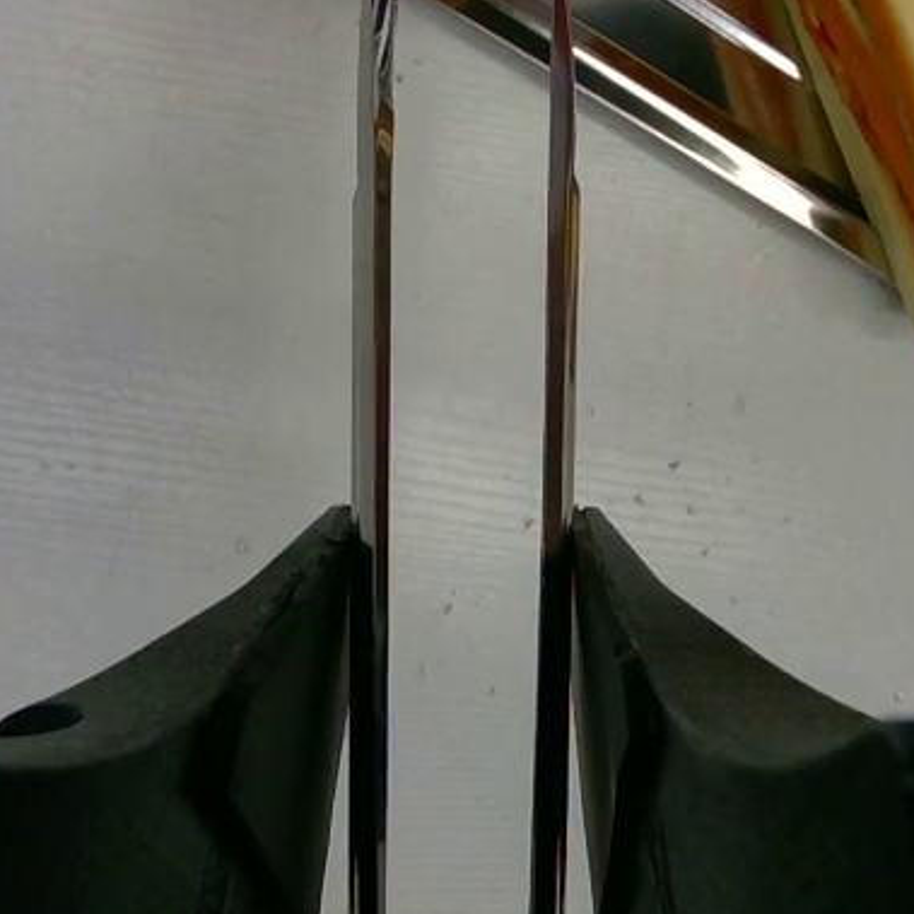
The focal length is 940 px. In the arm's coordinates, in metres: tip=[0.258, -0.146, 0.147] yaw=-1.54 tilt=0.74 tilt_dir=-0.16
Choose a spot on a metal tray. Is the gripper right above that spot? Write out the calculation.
Metal tray: pixel (683, 32)
Spot straight below the gripper: (414, 398)
Gap right in the image ~ 0.080 m
Gap up in the image ~ 0.110 m
Image right, in the arm's axes = (cos(yaw), sin(yaw)) = (cos(-1.54), sin(-1.54)) = (0.031, -1.000)
Image up, in the arm's axes = (-sin(yaw), cos(yaw)) = (1.000, 0.031)
Move = gap right * image right + gap up * image up = 0.080 * (0.031, -1.000) + 0.110 * (1.000, 0.031) = (0.112, -0.077) m
New position = tip + move = (0.258, -0.146) + (0.112, -0.077) = (0.370, -0.223) m
Length of the move = sqrt(0.112**2 + (-0.077)**2) = 0.136 m
Lined up (within 0.02 m)? 0.136 >= 0.02, so no
